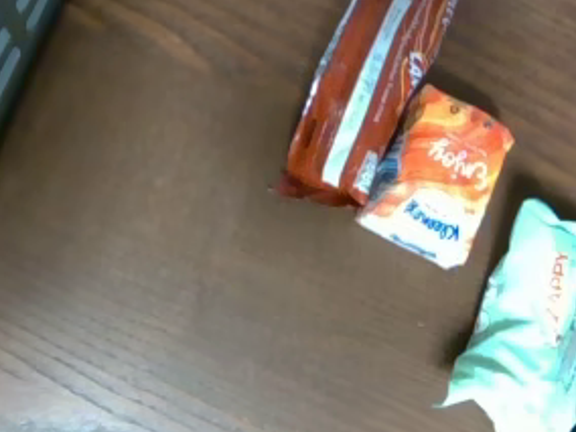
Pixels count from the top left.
Query: If this photo were flipped left-to-right, would the orange-red wrapper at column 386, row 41 appear to the right or left of the pale teal pouch?
Result: right
Query: Turn the image upside down: which of the orange-red wrapper or the orange packet at column 441, row 167 would now appear higher?
Result: the orange packet
Query: Name the side of the pale teal pouch where the orange packet at column 441, row 167 isn't, right or left.
Result: right
Query: Which side border of the image, right or left, has more space between it and the orange-red wrapper?
Result: left
